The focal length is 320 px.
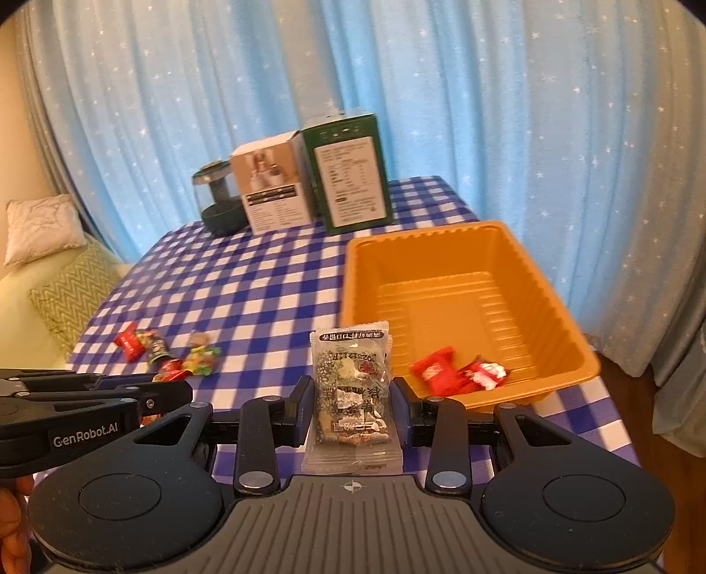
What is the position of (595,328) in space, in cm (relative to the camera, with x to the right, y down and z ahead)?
(95.1, 8.7, 103.7)

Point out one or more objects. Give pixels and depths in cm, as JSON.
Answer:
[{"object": "orange tray", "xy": [486, 247], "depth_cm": 41.8}, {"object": "red candy", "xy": [435, 370], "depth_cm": 29.5}]

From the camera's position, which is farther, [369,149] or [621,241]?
[621,241]

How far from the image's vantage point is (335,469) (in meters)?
0.13

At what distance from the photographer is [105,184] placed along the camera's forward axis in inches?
41.73

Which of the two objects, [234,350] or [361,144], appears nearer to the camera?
[234,350]

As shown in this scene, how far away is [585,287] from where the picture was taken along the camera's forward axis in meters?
0.90

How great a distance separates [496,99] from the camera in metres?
0.63

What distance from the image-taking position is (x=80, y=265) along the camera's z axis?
104.6 centimetres

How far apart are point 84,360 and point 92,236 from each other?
121.7 cm

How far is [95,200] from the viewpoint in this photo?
1.14 m

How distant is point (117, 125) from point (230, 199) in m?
0.82

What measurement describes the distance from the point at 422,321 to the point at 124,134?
51.20 inches

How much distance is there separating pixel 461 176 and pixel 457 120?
15.8 cm

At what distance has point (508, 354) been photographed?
12.60 inches

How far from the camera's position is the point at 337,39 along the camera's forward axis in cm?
63.0

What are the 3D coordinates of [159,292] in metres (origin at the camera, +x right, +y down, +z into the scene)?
(-0.375, -0.025, 0.567)

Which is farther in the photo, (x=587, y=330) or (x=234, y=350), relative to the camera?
(x=587, y=330)
